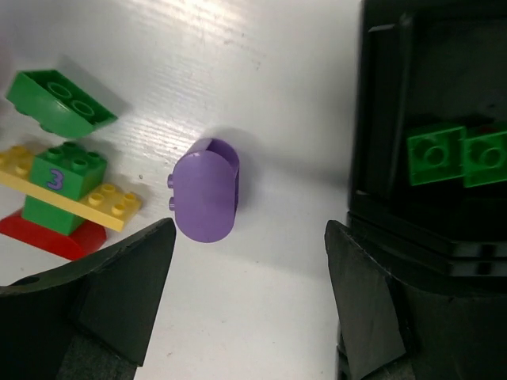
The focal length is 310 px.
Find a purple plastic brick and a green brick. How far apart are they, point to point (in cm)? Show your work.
Purple plastic brick: pixel (203, 181), depth ≈ 18.9 cm
Green brick: pixel (43, 95), depth ≈ 17.2 cm
Difference in the image plane ≈ 10.0 cm
Depth difference = 18.9 − 17.2 = 1.7 cm
Straight-line distance = √(difference in the image plane² + depth difference²) = √(10.0² + 1.7²) = 10.1 cm
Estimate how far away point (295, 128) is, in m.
0.207
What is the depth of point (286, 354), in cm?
28.9
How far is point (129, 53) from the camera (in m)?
0.191
